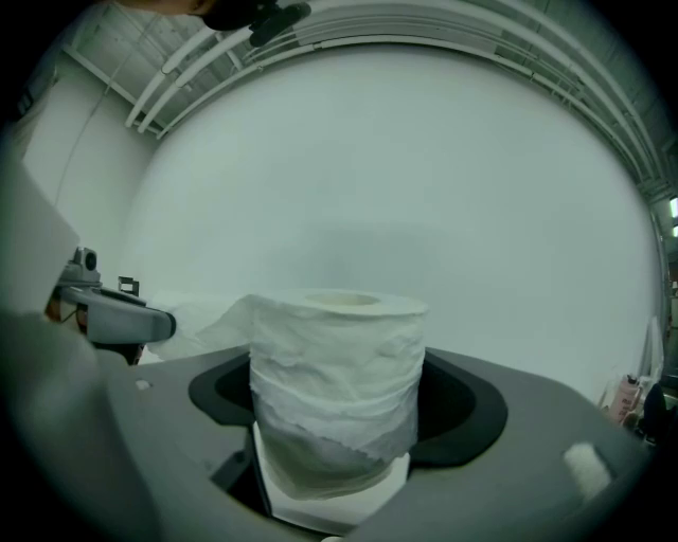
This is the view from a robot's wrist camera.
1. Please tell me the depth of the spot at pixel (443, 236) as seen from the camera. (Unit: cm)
27.6 centimetres
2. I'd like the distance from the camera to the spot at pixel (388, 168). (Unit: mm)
316 millimetres
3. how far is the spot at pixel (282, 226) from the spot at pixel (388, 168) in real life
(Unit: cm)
26.9 centimetres
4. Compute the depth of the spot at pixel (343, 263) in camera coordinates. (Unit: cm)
30.1 centimetres
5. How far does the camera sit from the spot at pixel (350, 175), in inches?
13.0 inches
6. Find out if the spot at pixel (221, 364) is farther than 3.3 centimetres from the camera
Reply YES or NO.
YES
